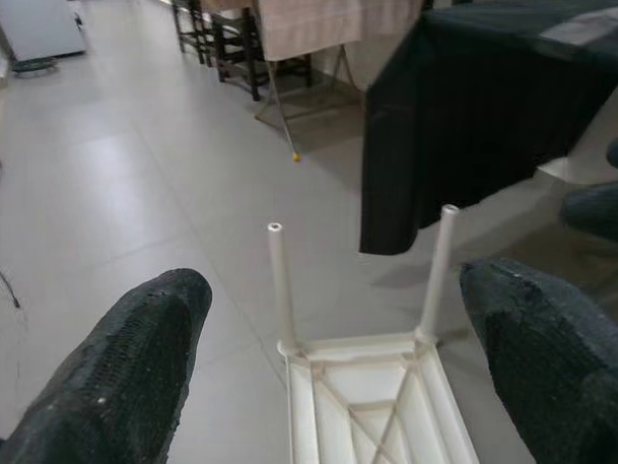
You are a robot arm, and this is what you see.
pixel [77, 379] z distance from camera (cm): 6.2
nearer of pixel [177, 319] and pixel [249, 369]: pixel [177, 319]
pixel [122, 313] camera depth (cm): 7.6
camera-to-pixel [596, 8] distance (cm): 62.3
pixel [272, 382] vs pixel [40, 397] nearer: pixel [40, 397]
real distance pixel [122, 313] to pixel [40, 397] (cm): 1.8
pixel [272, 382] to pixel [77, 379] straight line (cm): 94.6
